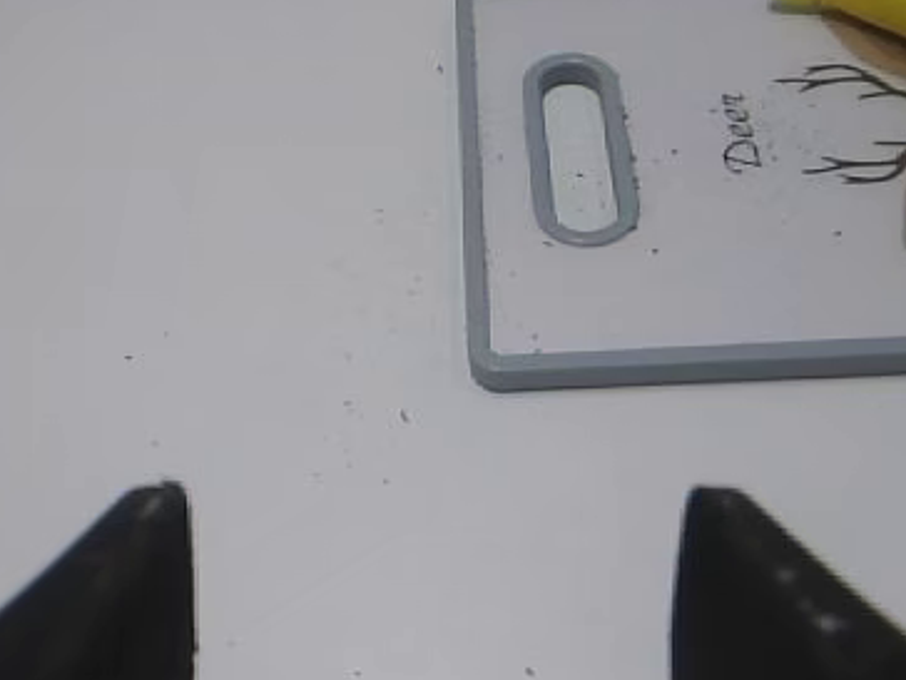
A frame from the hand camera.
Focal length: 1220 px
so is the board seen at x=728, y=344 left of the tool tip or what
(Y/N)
N
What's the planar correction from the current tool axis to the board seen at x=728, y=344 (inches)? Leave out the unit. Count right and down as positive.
[4.2, 4.2]
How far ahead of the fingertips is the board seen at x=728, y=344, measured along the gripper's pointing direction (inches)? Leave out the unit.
11.2
